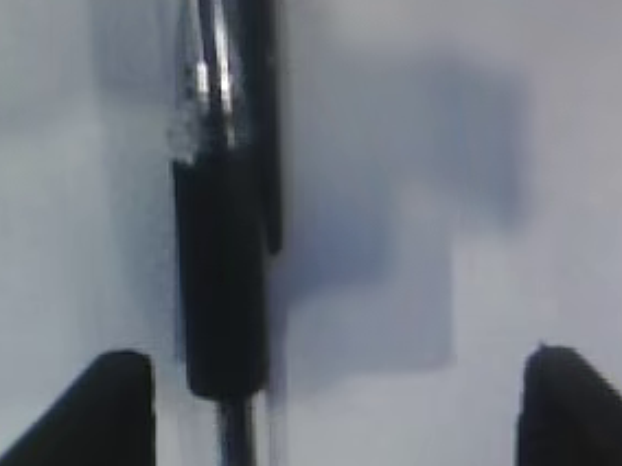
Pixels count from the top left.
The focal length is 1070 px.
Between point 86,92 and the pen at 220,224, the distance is 2.2 centimetres.
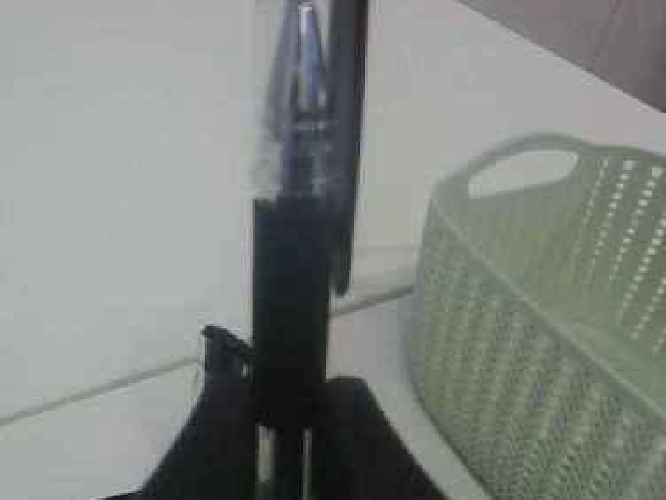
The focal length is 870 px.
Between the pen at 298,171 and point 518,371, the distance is 21.4 centimetres.
